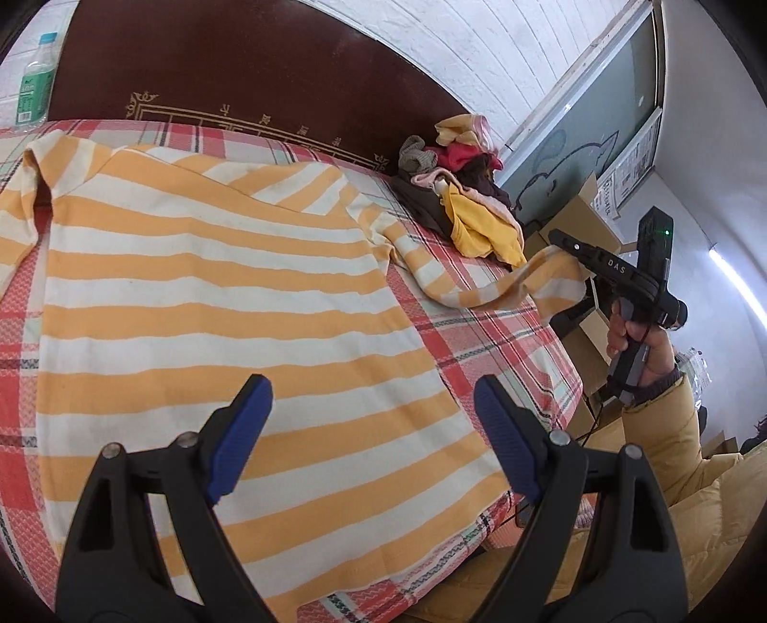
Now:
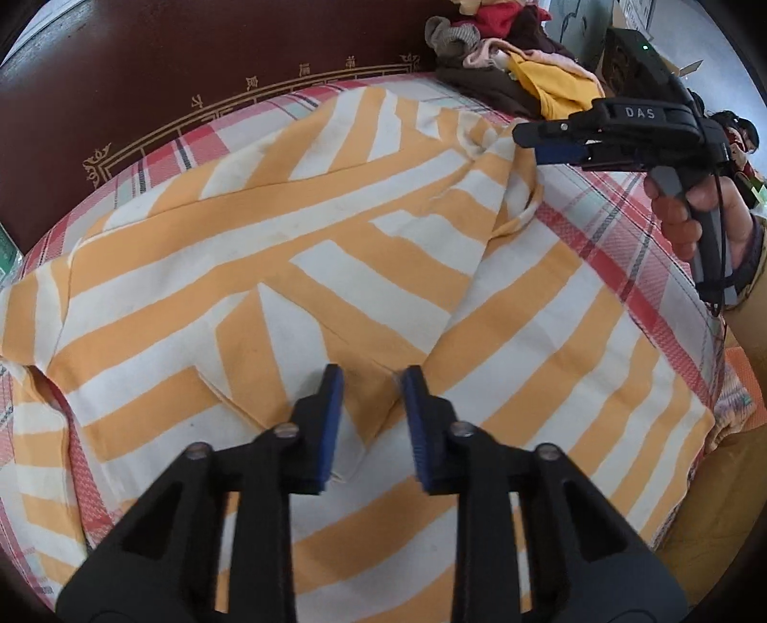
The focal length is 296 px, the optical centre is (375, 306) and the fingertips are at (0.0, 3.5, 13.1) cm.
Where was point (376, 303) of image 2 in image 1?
[260, 289]
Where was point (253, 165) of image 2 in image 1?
[239, 175]
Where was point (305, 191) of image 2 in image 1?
[256, 208]
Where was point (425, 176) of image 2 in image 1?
[332, 237]
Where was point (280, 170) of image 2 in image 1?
[250, 187]
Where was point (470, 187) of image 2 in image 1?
[358, 258]
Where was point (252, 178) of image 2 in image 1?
[234, 182]
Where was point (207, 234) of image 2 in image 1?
[194, 196]
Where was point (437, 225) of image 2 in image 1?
[321, 265]
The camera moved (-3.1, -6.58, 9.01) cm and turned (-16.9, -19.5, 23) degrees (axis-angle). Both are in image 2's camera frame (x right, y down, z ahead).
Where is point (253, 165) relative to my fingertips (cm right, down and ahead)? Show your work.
In image 1: (239, 175)
Lens distortion: too large to triangulate
Depth ≈ 17.8 cm
Right of the camera ≈ -8.5 cm
Down from the camera ≈ -9.9 cm
From the fingertips = (right, down, depth) - fingertips = (-8.5, -9.9, 17.8) - (0.0, 3.5, 13.1) = (-8.5, -13.4, 4.7) cm
Would the fingertips close on that exact spot? no
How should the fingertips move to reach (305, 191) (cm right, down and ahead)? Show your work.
In image 1: (256, 208)
Lens distortion: too large to triangulate
Depth ≈ 18.7 cm
Right of the camera ≈ -4.7 cm
Down from the camera ≈ -7.8 cm
From the fingertips = (right, down, depth) - fingertips = (-4.7, -7.8, 18.7) - (0.0, 3.5, 13.1) = (-4.7, -11.3, 5.6) cm
Would the fingertips close on that exact spot? no
